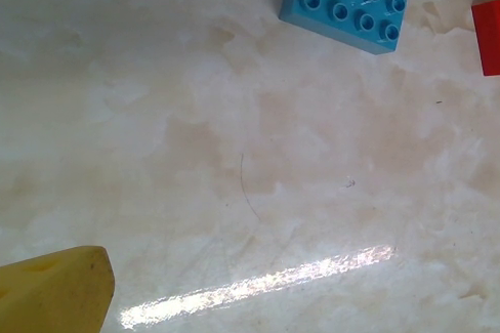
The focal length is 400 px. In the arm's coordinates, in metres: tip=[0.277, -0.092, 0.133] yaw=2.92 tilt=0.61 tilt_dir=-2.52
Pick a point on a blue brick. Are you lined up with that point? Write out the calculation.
Blue brick: at (343, 3)
Spot straight below the gripper: (210, 188)
Error right in the picture ≈ 0.063 m
Error up in the picture ≈ 0.095 m
Picture right, in the arm's axes = (cos(yaw), sin(yaw)) = (cos(2.92), sin(2.92)) = (-0.976, 0.220)
Picture up, in the arm's axes = (-sin(yaw), cos(yaw)) = (-0.220, -0.976)
Move = error right * picture right + error up * picture up = 0.063 * (-0.976, 0.220) + 0.095 * (-0.220, -0.976) = (-0.082, -0.079) m
Goal = tip + move = (0.277, -0.092) + (-0.082, -0.079) = (0.195, -0.171) m
Length of the move = sqrt((-0.082)^2 + (-0.079)^2) = 0.114 m
Lined up (within 0.02 m)? 0.114 >= 0.02, so no
